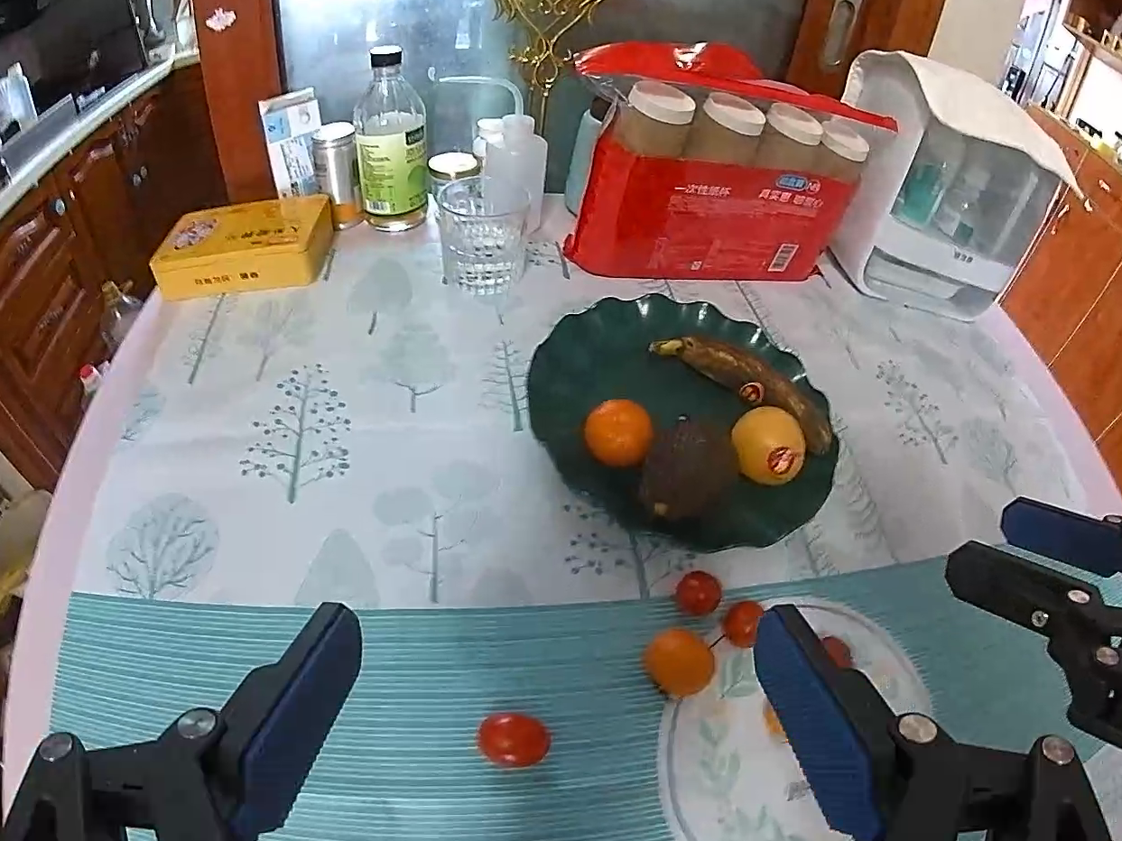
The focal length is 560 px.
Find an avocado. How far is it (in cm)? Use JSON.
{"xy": [686, 470], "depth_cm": 32.6}
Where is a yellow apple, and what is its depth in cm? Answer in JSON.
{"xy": [769, 445], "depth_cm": 35.5}
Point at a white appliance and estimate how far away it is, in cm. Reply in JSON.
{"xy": [952, 186], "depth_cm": 44.8}
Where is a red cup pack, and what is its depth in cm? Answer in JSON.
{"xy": [722, 168], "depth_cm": 41.2}
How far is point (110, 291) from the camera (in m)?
1.180
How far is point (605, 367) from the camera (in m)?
0.437
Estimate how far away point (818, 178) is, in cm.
43.0
